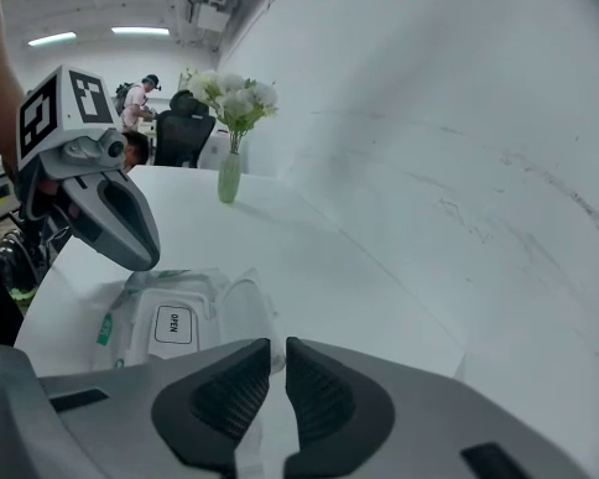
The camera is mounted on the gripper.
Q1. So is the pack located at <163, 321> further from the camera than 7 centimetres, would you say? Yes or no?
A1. yes

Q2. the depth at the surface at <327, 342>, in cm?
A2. 23 centimetres

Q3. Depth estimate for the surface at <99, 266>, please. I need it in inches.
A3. 7 inches

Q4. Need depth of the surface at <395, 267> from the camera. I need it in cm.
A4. 42 centimetres

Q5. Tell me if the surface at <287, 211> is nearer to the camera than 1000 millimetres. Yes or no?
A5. yes

